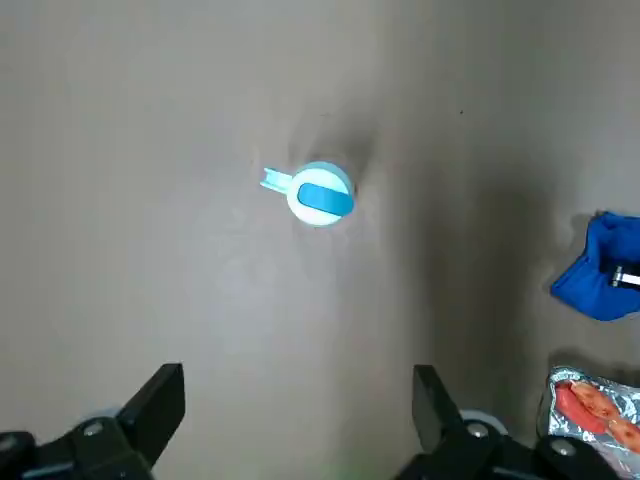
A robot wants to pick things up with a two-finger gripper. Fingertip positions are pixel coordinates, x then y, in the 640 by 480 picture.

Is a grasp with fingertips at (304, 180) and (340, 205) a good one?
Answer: No

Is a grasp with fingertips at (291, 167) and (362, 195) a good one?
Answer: Yes

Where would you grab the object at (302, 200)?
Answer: [[286, 169], [357, 216]]

